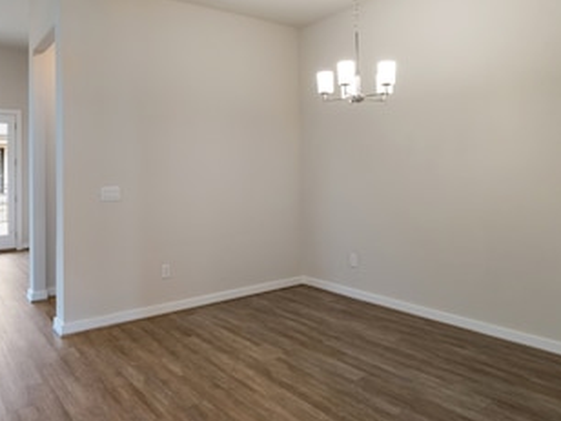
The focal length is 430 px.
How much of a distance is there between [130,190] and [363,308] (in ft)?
8.48

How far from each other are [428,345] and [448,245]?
927mm

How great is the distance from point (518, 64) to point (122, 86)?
334 cm

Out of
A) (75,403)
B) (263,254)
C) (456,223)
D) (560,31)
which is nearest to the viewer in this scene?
(75,403)

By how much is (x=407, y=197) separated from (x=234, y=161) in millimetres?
1820

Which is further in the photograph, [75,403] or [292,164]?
[292,164]

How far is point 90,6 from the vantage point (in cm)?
359

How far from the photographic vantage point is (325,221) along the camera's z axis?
5096mm

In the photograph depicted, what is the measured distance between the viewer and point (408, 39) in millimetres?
4112

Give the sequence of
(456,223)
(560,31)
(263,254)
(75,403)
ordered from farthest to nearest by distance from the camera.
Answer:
1. (263,254)
2. (456,223)
3. (560,31)
4. (75,403)

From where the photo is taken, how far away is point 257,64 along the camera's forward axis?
4.84m

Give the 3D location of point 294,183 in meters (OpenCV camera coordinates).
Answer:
(0.12, -0.36, 5.28)

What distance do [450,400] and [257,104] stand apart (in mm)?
3398

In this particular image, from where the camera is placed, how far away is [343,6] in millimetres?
4566

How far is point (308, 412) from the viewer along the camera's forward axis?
2583mm

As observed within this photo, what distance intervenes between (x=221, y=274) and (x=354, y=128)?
83.7 inches

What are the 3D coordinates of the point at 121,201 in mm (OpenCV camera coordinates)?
(-1524, -98, 3885)

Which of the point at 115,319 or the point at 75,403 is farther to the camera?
the point at 115,319

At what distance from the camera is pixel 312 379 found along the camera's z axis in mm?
2980

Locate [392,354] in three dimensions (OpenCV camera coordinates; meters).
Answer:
(0.81, 1.07, 3.42)

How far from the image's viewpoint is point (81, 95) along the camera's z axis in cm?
358

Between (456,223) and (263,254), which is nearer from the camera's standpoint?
(456,223)

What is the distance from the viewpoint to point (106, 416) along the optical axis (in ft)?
8.01
